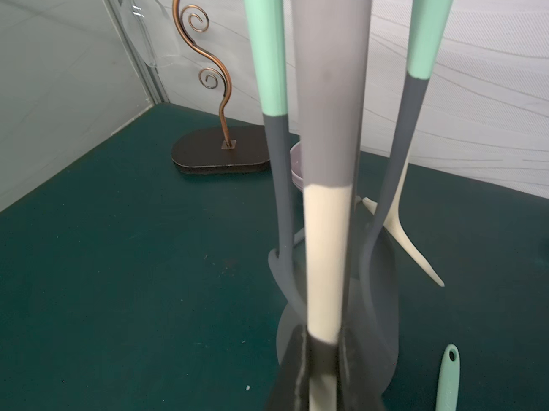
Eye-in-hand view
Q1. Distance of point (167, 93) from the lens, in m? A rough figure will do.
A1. approx. 0.78 m

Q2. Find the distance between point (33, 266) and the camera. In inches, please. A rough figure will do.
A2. approx. 18 in

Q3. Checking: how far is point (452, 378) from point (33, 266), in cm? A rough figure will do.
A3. approx. 56 cm

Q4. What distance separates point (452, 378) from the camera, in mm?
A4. approx. 287 mm

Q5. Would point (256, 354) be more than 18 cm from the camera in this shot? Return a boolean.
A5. true

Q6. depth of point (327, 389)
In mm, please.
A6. approx. 84 mm

